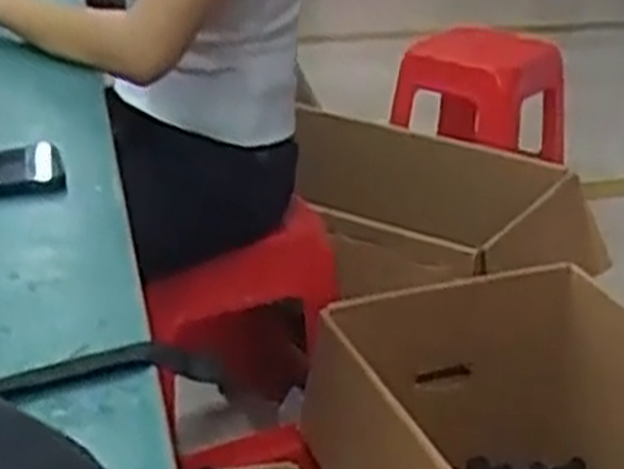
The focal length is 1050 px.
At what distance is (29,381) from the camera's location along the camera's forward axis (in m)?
0.579

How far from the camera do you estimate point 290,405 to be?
182.9 cm

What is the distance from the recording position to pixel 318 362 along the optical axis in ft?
4.869

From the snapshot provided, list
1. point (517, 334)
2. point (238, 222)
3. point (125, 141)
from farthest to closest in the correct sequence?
1. point (517, 334)
2. point (238, 222)
3. point (125, 141)

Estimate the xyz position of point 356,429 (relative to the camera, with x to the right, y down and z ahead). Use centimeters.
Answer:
(5.7, 25.2, 135.5)

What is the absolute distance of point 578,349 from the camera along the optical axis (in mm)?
1587

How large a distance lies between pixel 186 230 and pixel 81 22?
0.302 metres

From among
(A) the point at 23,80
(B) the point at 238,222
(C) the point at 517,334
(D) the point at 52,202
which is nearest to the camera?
(D) the point at 52,202

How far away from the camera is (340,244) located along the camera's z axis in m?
1.754

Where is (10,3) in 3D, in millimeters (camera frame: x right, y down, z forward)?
(-363, -278, 1277)

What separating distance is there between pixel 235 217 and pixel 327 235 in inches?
12.90

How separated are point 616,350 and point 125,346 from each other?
941mm

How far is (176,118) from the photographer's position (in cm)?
132.5

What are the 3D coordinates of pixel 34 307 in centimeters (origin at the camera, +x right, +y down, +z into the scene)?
(-17.2, 4.5, 65.4)

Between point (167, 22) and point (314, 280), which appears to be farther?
point (314, 280)

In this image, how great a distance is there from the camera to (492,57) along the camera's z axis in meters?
2.211

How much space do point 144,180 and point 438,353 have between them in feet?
1.765

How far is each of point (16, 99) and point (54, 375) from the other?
21.98 inches

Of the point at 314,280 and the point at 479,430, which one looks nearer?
the point at 314,280

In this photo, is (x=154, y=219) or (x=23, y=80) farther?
(x=154, y=219)

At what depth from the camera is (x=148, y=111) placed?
131.6cm

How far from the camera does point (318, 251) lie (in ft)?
4.827

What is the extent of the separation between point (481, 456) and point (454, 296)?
0.989 feet
